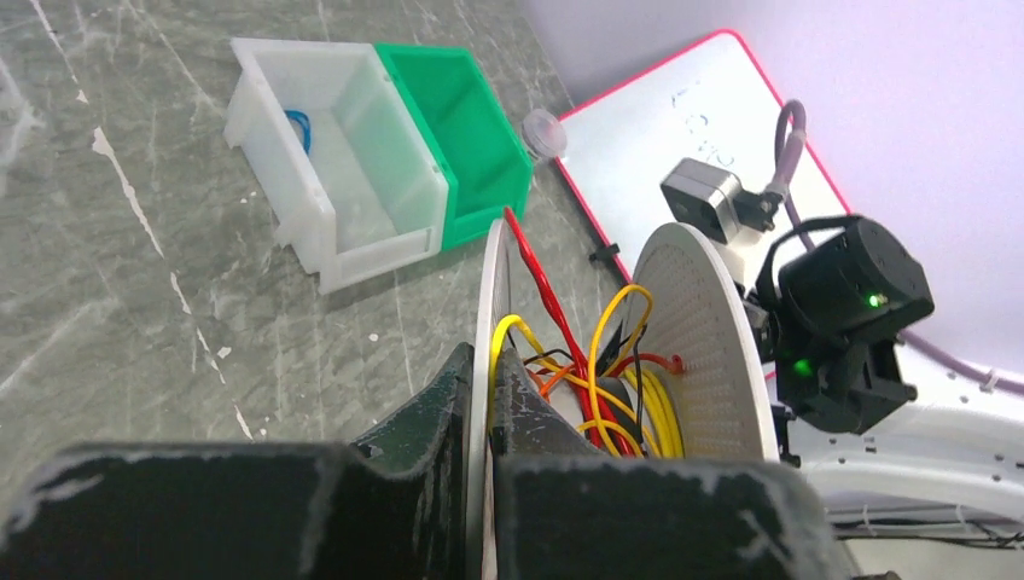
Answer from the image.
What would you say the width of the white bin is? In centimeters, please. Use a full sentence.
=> For the white bin, the width is 13.1cm.
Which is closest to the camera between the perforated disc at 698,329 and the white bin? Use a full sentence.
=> Between the white bin and the perforated disc at 698,329, the nearer to the camera turns out to be the perforated disc.
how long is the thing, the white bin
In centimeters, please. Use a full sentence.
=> The estimated length of the white bin is 18.8cm.
